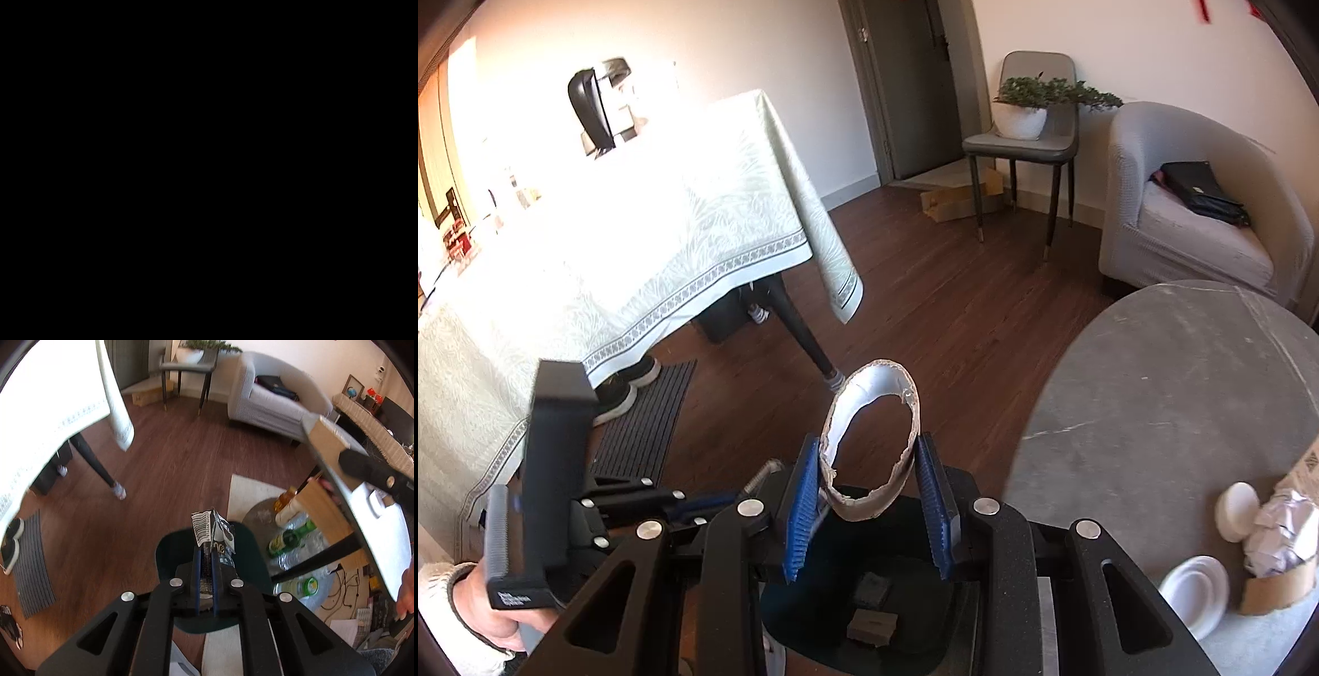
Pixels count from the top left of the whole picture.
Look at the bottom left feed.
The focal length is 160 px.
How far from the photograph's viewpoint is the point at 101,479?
707mm

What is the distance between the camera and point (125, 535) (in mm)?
587

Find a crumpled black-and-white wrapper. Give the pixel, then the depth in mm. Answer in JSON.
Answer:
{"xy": [213, 532], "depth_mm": 133}

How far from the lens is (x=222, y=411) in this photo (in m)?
1.244

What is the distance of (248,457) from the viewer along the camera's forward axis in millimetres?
930

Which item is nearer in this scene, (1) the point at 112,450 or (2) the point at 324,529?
(2) the point at 324,529

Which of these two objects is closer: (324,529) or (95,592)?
(324,529)

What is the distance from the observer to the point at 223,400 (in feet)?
4.422

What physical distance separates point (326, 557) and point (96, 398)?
0.560 m

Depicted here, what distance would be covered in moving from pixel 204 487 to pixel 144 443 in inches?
19.78

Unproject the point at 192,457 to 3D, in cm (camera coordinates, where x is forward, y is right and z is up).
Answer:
(85.9, -7.7, 30.5)

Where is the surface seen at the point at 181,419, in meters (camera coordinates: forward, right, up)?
(1.079, -0.185, 0.714)

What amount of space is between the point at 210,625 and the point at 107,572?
1.525 ft

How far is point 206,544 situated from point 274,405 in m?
1.074

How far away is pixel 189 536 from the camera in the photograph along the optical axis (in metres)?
0.354

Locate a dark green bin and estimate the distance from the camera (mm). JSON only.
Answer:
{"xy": [248, 552], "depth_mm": 375}

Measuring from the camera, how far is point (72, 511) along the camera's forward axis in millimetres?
590

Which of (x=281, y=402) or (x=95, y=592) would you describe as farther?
(x=281, y=402)

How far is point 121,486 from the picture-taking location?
2.302 feet
